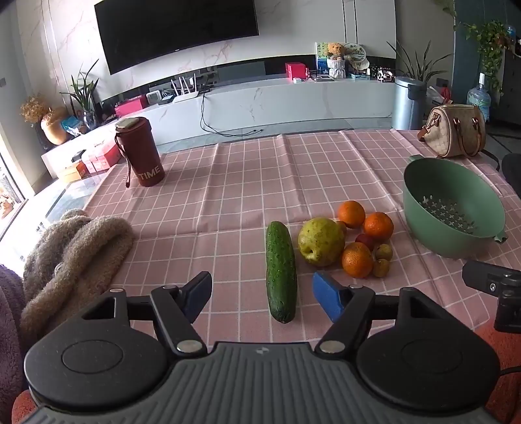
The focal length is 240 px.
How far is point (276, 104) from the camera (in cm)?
160.4
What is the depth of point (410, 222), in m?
0.308
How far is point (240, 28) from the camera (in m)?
1.314
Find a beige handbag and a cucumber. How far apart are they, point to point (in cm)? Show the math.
Beige handbag: at (455, 130), depth ≈ 43.2 cm
Cucumber: at (281, 270), depth ≈ 28.4 cm
Offset across the image ≈ 53.7 cm
Depth offset = 43.2 − 28.4 = 14.8 cm
Total distance = √(offset across the image² + depth offset²) = √(53.7² + 14.8²) = 55.7 cm
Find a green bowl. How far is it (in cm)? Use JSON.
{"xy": [455, 214], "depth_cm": 34.4}
